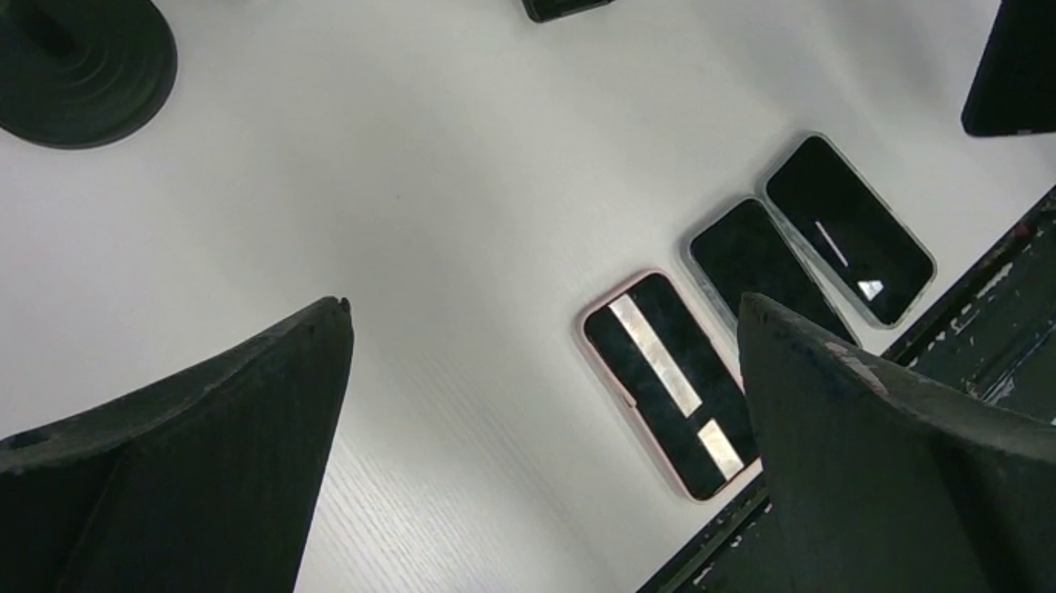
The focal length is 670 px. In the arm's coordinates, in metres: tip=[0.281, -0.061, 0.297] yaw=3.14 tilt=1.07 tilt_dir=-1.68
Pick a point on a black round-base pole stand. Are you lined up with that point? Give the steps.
Black round-base pole stand: at (65, 57)
Where the gripper would land if lowered straight down: (459, 335)
Offset right in the image ≈ -0.231 m
Offset up in the image ≈ 0.160 m
Image right, in the arm's axes = (cos(yaw), sin(yaw)) = (cos(3.14), sin(3.14)) = (-1.000, 0.002)
Image up, in the arm's axes = (-sin(yaw), cos(yaw)) = (-0.002, -1.000)
Move = offset right * image right + offset up * image up = -0.231 * (-1.000, 0.002) + 0.160 * (-0.002, -1.000) = (0.231, -0.160) m
Goal = tip + move = (0.281, -0.061) + (0.231, -0.160) = (0.512, -0.221) m
Length of the move = sqrt(0.231^2 + (-0.160)^2) = 0.281 m
Lined up (within 0.02 m)? 0.281 >= 0.02, so no
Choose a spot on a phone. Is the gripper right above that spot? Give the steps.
Phone: at (646, 339)
Where the gripper would land if lowered straight down: (459, 335)
Offset right in the image ≈ 0.124 m
Offset up in the image ≈ -0.004 m
Image right, in the arm's axes = (cos(yaw), sin(yaw)) = (cos(3.14), sin(3.14)) = (-1.000, 0.002)
Image up, in the arm's axes = (-sin(yaw), cos(yaw)) = (-0.002, -1.000)
Move = offset right * image right + offset up * image up = 0.124 * (-1.000, 0.002) + (-0.004) * (-0.002, -1.000) = (-0.124, 0.004) m
Goal = tip + move = (0.281, -0.061) + (-0.124, 0.004) = (0.157, -0.057) m
Length of the move = sqrt((-0.124)^2 + 0.004^2) = 0.124 m
Lined up (within 0.02 m)? 0.124 >= 0.02, so no
